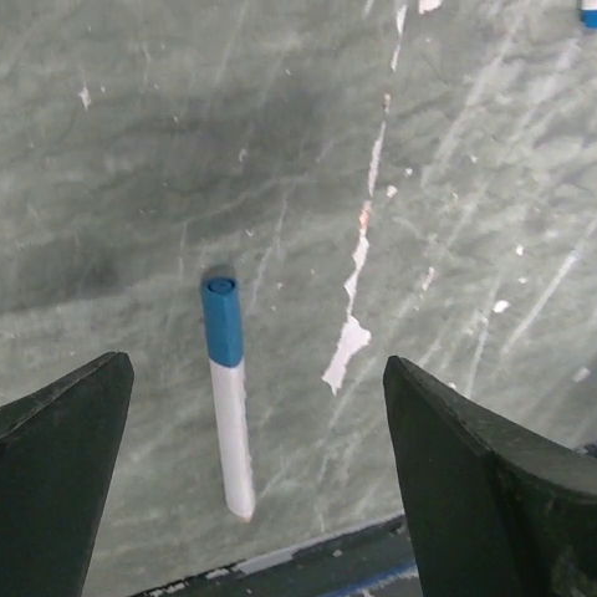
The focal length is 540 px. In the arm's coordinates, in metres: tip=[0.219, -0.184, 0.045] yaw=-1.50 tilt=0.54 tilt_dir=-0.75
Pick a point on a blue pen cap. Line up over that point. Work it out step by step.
Blue pen cap: pixel (219, 291)
Spot straight below the gripper: (218, 306)
Gap right in the image: about 0.001 m
Gap up in the image: about 0.004 m
Image right, in the arm's axes = (cos(yaw), sin(yaw)) = (cos(-1.50), sin(-1.50)) = (0.071, -0.997)
Image up, in the arm's axes = (-sin(yaw), cos(yaw)) = (0.997, 0.071)
Move = gap right * image right + gap up * image up = 0.001 * (0.071, -0.997) + 0.004 * (0.997, 0.071) = (0.004, -0.001) m
New position = tip + move = (0.219, -0.184) + (0.004, -0.001) = (0.223, -0.185) m
Length of the move = sqrt(0.004^2 + (-0.001)^2) = 0.004 m
Already lined up (within 0.02 m)? 0.004 < 0.02, so yes
